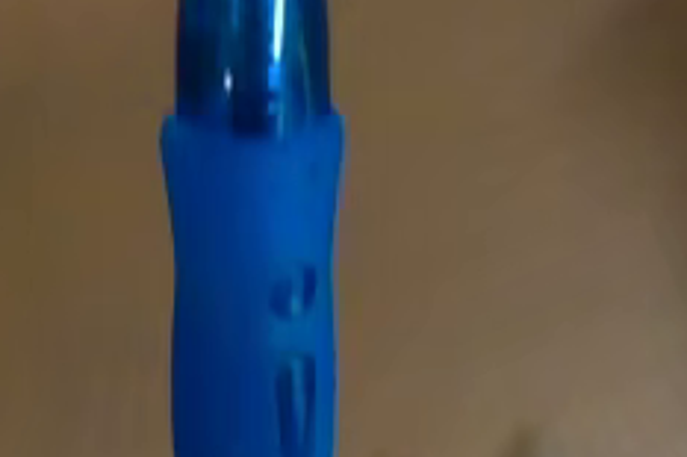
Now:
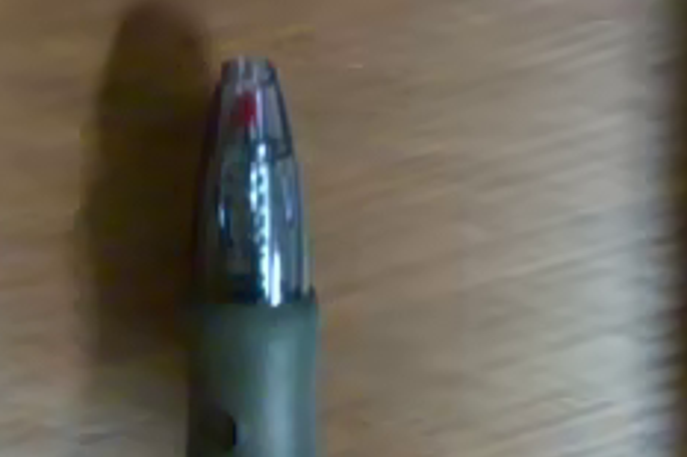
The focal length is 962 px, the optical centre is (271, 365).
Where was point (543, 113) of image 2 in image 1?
out of view
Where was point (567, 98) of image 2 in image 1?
out of view
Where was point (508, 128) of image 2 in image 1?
out of view
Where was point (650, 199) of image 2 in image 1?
out of view
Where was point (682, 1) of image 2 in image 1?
out of view
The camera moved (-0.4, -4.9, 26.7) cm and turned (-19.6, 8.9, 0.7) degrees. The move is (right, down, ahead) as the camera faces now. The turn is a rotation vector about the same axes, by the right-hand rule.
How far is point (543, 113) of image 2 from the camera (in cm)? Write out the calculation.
In image 1: out of view, so can't triangulate
Depth by eye ≈ 7.7 cm
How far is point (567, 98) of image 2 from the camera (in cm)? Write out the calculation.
In image 1: out of view, so can't triangulate
Depth by eye ≈ 7.7 cm
